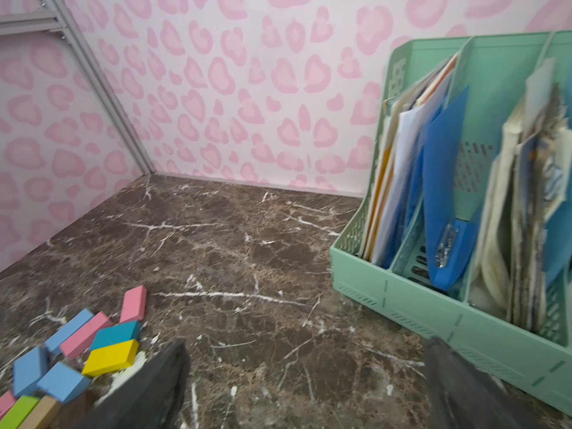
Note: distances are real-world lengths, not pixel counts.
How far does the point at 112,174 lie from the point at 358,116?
761 mm

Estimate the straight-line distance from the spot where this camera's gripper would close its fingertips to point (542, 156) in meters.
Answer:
0.23

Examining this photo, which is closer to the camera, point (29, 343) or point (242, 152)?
point (29, 343)

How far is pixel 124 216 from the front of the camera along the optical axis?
66.2 centimetres

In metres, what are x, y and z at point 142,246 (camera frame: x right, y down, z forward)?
(-0.313, 0.067, 0.557)

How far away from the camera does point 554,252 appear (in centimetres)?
19.6

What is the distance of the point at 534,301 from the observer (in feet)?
0.73

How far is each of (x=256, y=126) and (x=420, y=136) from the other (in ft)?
1.47

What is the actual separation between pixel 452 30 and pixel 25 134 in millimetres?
919

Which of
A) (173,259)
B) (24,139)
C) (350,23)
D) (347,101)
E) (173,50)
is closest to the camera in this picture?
(350,23)

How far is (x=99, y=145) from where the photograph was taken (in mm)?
758

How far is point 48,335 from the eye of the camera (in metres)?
0.43

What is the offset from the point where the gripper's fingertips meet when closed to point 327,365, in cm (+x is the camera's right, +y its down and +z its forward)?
(4.6, 12.9, 21.0)

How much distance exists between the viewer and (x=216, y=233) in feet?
1.78

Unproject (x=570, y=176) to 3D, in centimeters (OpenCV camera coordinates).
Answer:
(22.7, -2.8, 17.4)

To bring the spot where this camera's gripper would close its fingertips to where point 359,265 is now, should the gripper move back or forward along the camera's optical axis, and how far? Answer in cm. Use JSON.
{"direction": "forward", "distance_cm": 21.1}

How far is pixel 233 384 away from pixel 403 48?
0.48m

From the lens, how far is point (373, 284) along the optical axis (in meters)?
0.31

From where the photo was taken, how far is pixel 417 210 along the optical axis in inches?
12.92

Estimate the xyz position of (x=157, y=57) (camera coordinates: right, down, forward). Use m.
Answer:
(-0.308, -0.354, 0.606)

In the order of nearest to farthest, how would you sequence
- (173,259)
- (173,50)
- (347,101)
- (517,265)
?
(517,265), (347,101), (173,259), (173,50)

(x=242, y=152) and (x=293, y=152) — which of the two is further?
(x=242, y=152)

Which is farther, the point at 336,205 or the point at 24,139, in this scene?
the point at 24,139

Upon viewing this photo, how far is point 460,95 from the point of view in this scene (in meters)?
0.29

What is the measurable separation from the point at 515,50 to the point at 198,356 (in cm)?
56.8

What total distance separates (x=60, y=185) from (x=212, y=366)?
673 millimetres

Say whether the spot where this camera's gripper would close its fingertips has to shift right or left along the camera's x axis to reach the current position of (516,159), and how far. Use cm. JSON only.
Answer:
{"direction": "right", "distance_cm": 18.2}
